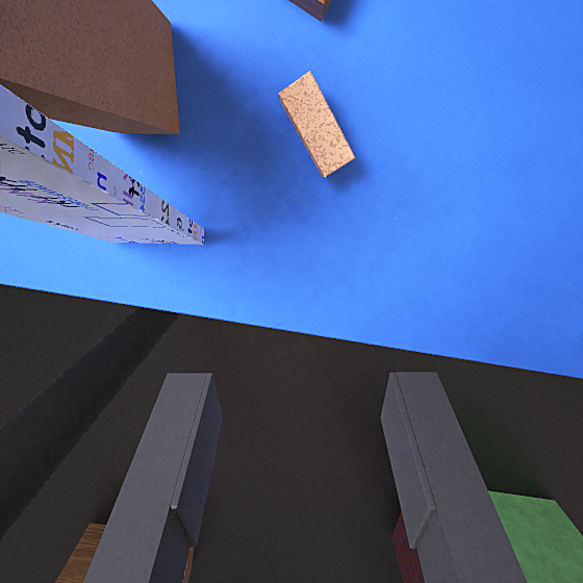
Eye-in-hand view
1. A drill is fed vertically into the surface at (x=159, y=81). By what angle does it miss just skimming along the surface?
0°
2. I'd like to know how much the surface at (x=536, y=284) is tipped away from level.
0°
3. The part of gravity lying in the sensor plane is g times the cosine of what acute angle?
71°
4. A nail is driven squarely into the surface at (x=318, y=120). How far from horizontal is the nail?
90°
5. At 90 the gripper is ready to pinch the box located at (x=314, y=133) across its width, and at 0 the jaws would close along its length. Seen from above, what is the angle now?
59°
